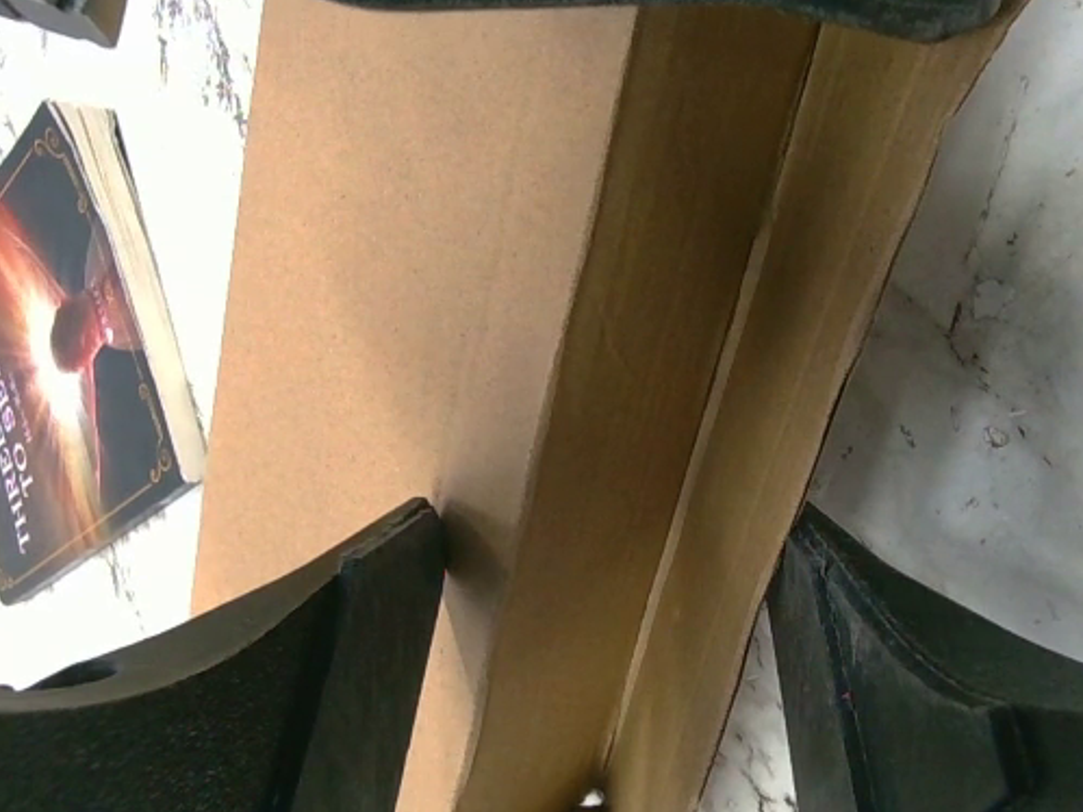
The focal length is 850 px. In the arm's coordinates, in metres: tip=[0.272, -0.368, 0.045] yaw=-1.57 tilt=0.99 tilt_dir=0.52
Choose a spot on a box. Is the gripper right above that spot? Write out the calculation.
Box: pixel (563, 259)
Where the gripper would land: (604, 518)
Gap right in the image ≈ 0.010 m (measured parallel to the ground, though from here the point appears left of the landing spot)
Gap up in the image ≈ 0.042 m
Image right, in the arm's axes = (cos(yaw), sin(yaw)) = (cos(-1.57), sin(-1.57)) = (0.001, -1.000)
Image up, in the arm's axes = (-sin(yaw), cos(yaw)) = (1.000, 0.001)
Move = gap right * image right + gap up * image up = 0.010 * (0.001, -1.000) + 0.042 * (1.000, 0.001) = (0.042, -0.010) m
Target = tip + move = (0.272, -0.368) + (0.042, -0.010) = (0.314, -0.378) m
Distance to move = sqrt(0.042^2 + (-0.010)^2) = 0.043 m
Lined up (within 0.02 m)? 0.043 >= 0.02, so no
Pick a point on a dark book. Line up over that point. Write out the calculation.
Dark book: pixel (66, 389)
Where the gripper would land: (604, 518)
Gap right in the image ≈ -0.289 m
Gap up in the image ≈ 0.017 m
Image right, in the arm's axes = (cos(yaw), sin(yaw)) = (cos(-1.57), sin(-1.57)) = (0.001, -1.000)
Image up, in the arm's axes = (-sin(yaw), cos(yaw)) = (1.000, 0.001)
Move = gap right * image right + gap up * image up = -0.289 * (0.001, -1.000) + 0.017 * (1.000, 0.001) = (0.017, 0.289) m
Target = tip + move = (0.272, -0.368) + (0.017, 0.289) = (0.289, -0.079) m
Distance to move = sqrt(0.017^2 + 0.289^2) = 0.289 m
Already lined up (within 0.02 m)? 0.289 >= 0.02, so no
